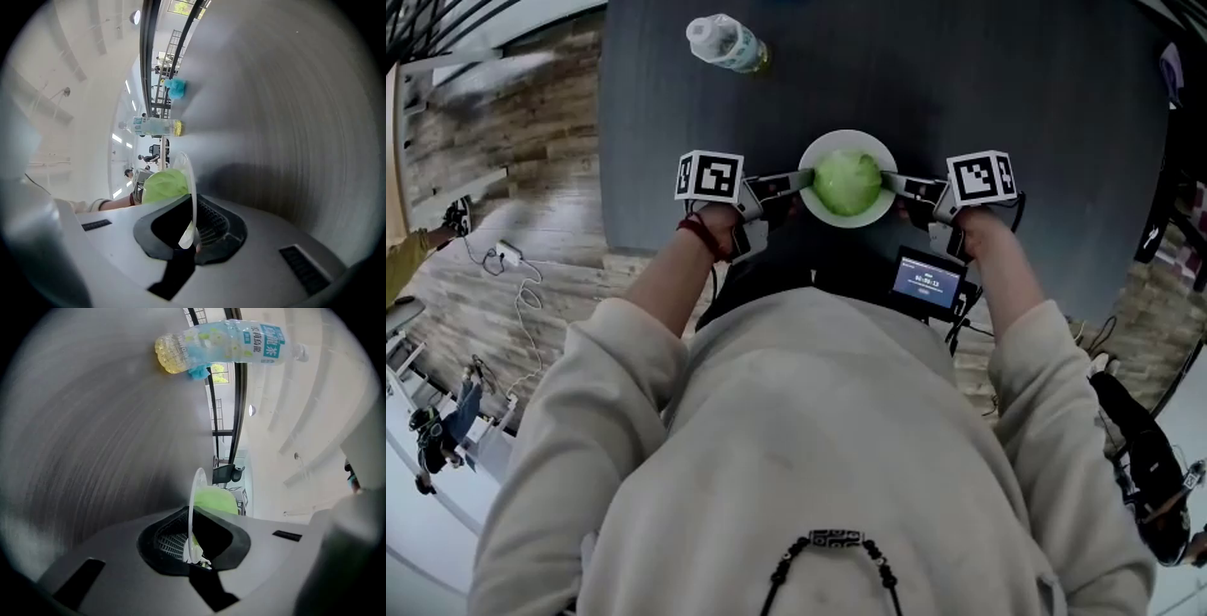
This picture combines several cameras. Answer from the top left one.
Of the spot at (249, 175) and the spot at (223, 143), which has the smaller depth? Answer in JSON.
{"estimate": "spot at (249, 175)"}
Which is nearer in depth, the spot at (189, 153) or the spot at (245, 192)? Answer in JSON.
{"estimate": "spot at (245, 192)"}
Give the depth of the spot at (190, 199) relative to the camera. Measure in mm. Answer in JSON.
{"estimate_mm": 97}
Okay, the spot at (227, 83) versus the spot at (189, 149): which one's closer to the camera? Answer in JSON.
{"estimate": "spot at (227, 83)"}
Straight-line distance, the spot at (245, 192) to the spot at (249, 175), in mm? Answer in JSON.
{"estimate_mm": 17}
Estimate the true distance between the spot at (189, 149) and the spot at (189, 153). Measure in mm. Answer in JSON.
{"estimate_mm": 9}
